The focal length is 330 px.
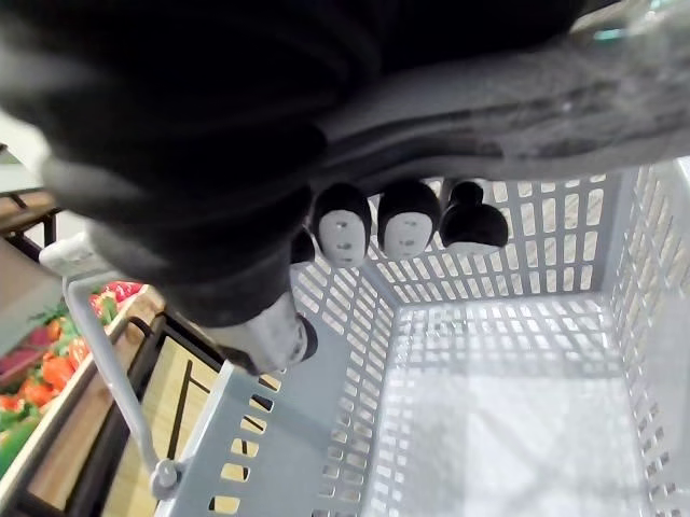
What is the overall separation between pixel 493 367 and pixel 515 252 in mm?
121

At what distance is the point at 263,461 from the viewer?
20.4cm

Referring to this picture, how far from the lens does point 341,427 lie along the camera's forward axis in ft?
0.908

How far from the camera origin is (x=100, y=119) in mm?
46

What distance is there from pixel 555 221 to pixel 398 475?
10.35 inches

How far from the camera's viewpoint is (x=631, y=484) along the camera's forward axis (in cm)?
23.0

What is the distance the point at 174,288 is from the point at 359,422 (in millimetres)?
273

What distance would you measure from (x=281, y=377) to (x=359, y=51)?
0.214 m

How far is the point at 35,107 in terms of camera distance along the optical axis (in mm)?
46

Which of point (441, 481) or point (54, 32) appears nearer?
point (54, 32)

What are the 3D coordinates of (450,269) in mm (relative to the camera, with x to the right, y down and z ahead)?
(113, 0, 325)

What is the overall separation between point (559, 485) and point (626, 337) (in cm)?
12.6

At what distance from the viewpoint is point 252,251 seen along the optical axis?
2.60 inches

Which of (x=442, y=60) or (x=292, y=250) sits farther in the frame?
(x=292, y=250)

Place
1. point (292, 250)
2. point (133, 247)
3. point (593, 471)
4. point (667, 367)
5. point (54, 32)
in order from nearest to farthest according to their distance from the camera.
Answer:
point (54, 32) → point (133, 247) → point (292, 250) → point (667, 367) → point (593, 471)

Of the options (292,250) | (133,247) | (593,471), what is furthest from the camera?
(593,471)

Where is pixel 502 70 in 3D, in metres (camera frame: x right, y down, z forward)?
(0.032, -0.038, 0.062)

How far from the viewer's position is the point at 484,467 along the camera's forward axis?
28.4 cm

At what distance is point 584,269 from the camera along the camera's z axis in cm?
27.8

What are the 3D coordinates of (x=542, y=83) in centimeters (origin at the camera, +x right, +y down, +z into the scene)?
(3.9, -3.6, 6.2)

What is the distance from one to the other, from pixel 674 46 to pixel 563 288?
296 millimetres

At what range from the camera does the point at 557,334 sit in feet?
1.013
